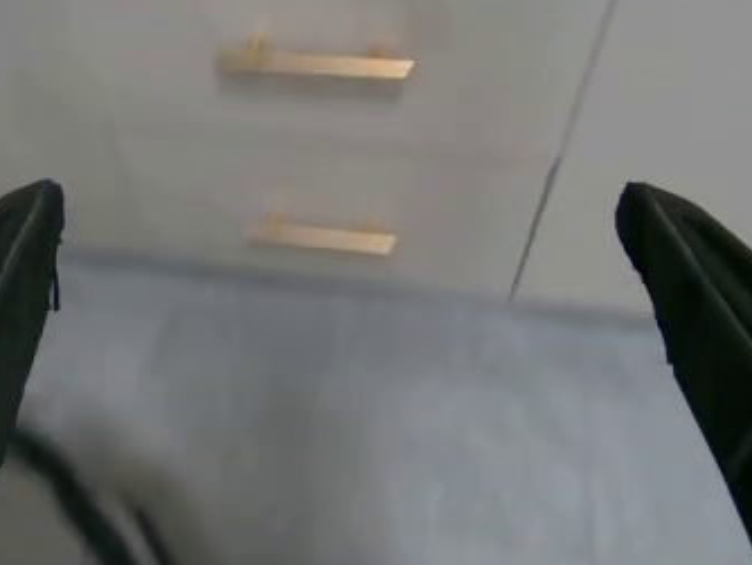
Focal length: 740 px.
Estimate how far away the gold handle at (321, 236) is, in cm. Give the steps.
Real size ~ 14.8 cm
Edge pixels: (251, 227), (392, 245)
Apparent size = sqrt((392 - 251)**2 + (245 - 227)**2) = 142 px
Depth = focal length * real size / apparent size = 740 * 14.8 / 142 = 77.1 cm
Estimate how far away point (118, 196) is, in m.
0.78
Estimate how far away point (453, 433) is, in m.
0.82
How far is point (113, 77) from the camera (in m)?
0.64
